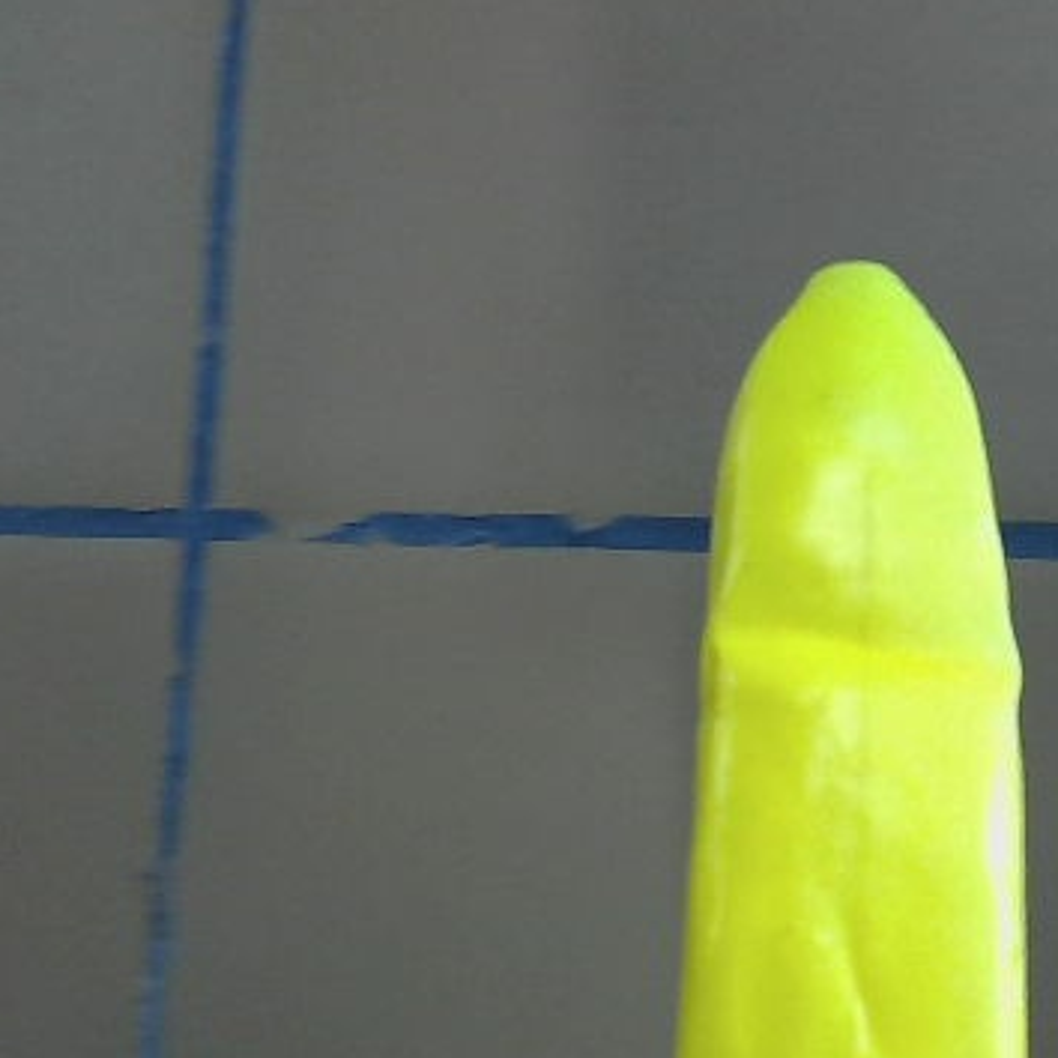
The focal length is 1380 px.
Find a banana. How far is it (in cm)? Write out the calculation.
Location: (853, 1029)
Opposite edges: (700, 806), (1020, 806)
Size in the image = 1020 - 700 = 320 px
Real size ≈ 2.9 cm
Depth = focal length · real size / size in the image = 1380 · 2.9 / 320 = 12.5 cm
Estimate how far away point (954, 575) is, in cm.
13.1
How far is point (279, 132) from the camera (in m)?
0.44
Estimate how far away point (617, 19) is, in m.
0.41
